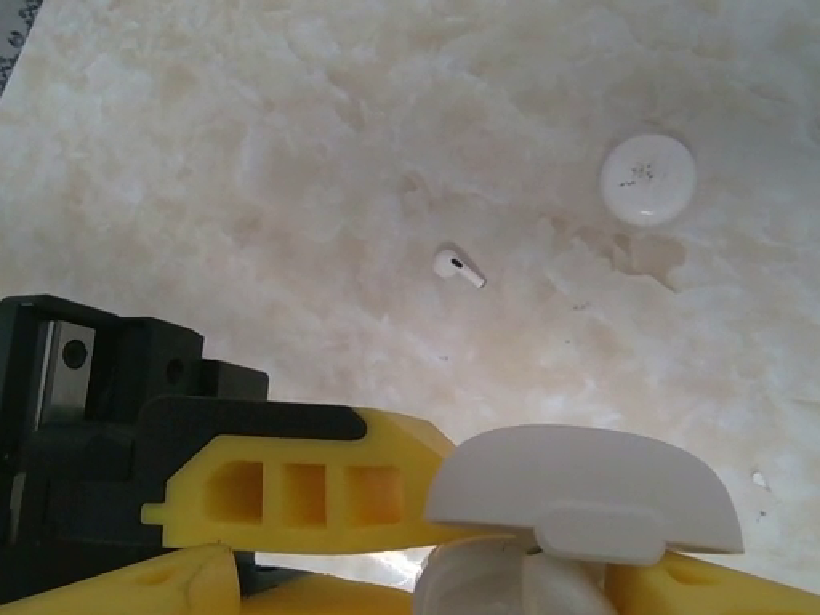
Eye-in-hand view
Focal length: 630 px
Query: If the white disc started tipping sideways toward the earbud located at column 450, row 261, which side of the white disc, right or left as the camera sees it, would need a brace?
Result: left
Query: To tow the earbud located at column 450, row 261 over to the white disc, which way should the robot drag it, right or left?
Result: right
